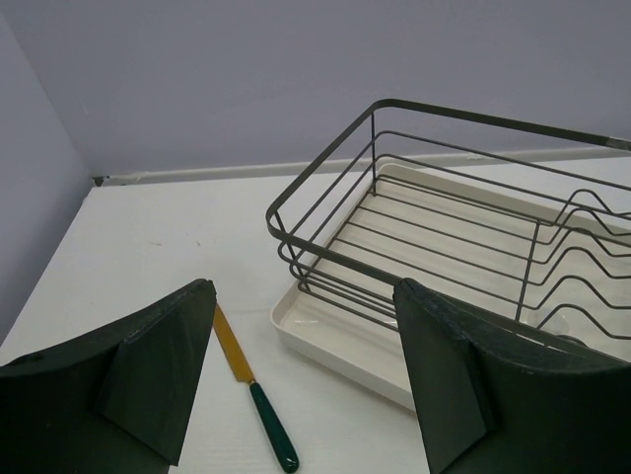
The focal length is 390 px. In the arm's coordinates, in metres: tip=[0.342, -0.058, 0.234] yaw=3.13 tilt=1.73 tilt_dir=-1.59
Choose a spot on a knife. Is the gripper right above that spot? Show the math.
Knife: at (281, 443)
Spot straight below the gripper: below the image
Gap right in the image ≈ -0.031 m
Gap up in the image ≈ 0.022 m
Image right, in the arm's axes = (cos(yaw), sin(yaw)) = (cos(3.13), sin(3.13)) = (-1.000, 0.012)
Image up, in the arm's axes = (-sin(yaw), cos(yaw)) = (-0.012, -1.000)
Move = gap right * image right + gap up * image up = -0.031 * (-1.000, 0.012) + 0.022 * (-0.012, -1.000) = (0.031, -0.022) m
Target = tip + move = (0.342, -0.058) + (0.031, -0.022) = (0.373, -0.080) m
Distance to move = sqrt(0.031^2 + (-0.022)^2) = 0.038 m
Lined up (within 0.02 m)? 0.038 >= 0.02, so no
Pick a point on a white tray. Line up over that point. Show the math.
White tray: at (353, 346)
Spot straight below the gripper: below the image
Gap right in the image ≈ 0.032 m
Gap up in the image ≈ 0.099 m
Image right, in the arm's axes = (cos(yaw), sin(yaw)) = (cos(3.13), sin(3.13)) = (-1.000, 0.012)
Image up, in the arm's axes = (-sin(yaw), cos(yaw)) = (-0.012, -1.000)
Move = gap right * image right + gap up * image up = 0.032 * (-1.000, 0.012) + 0.099 * (-0.012, -1.000) = (-0.033, -0.099) m
Target = tip + move = (0.342, -0.058) + (-0.033, -0.099) = (0.309, -0.157) m
Distance to move = sqrt((-0.033)^2 + (-0.099)^2) = 0.104 m
Lined up before moving (within 0.02 m)? 0.104 >= 0.02, so no
